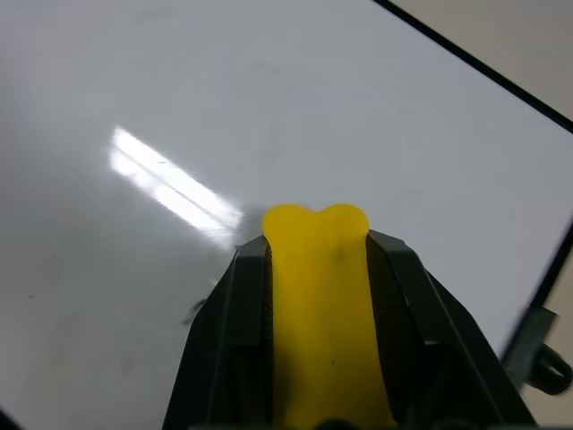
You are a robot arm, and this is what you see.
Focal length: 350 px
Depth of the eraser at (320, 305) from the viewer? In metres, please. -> 0.088
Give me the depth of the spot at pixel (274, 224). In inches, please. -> 3.9
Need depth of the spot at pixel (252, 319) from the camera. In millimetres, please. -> 65
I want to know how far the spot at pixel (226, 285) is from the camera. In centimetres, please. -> 7.5
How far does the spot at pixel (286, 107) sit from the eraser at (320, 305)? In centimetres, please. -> 8.0
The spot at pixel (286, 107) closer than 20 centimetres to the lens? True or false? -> true
